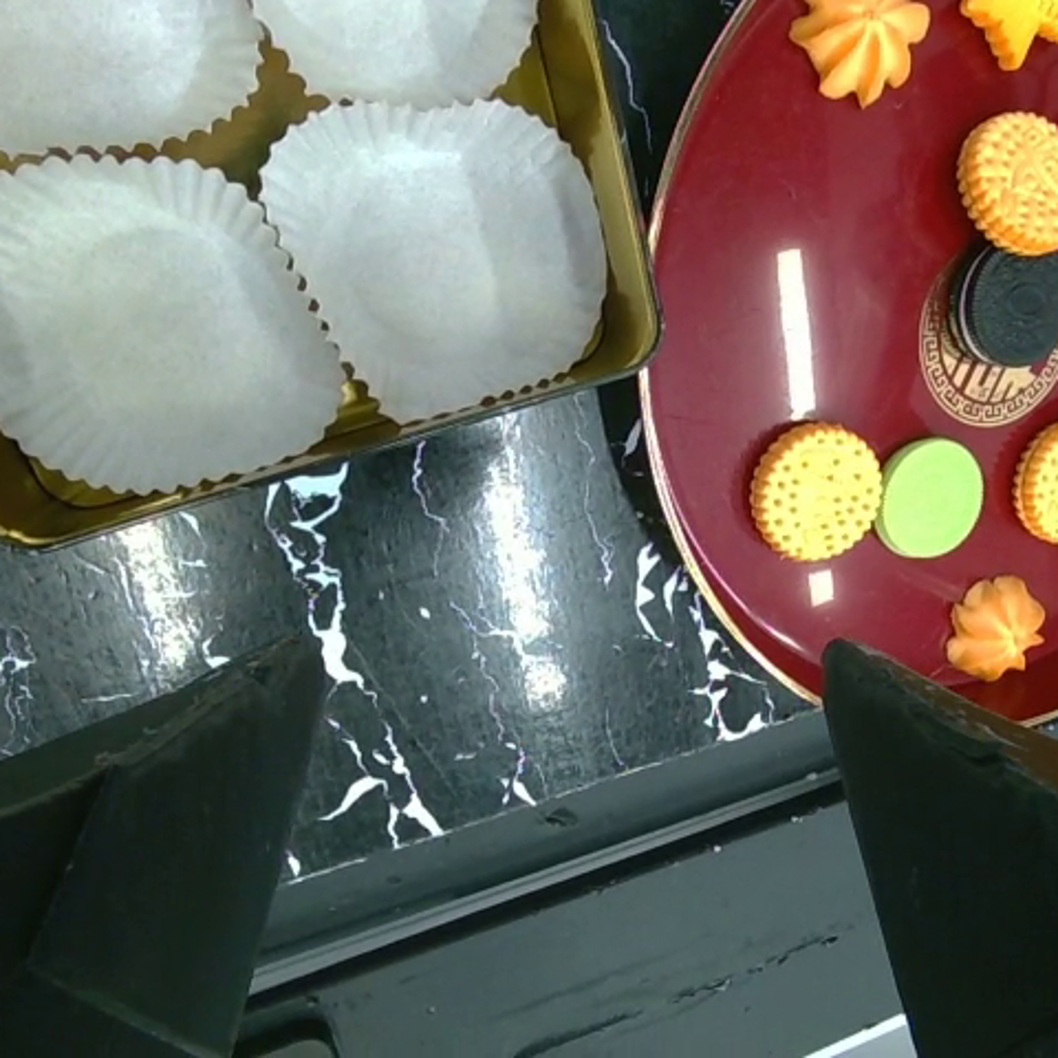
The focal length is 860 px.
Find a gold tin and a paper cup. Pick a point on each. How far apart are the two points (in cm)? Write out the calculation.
Gold tin: pixel (27, 505), depth ≈ 20.7 cm
Paper cup: pixel (126, 318), depth ≈ 22.8 cm
Gap across the image ≈ 5.3 cm
Depth gap = 22.8 - 20.7 = 2.1 cm
Straight-line distance = √(gap across the image² + depth gap²) = √(5.3² + 2.1²) = 5.7 cm
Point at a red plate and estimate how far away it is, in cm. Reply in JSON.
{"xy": [812, 225], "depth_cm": 28.3}
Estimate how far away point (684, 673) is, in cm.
31.4
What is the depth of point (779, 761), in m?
0.354
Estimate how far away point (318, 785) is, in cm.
28.2
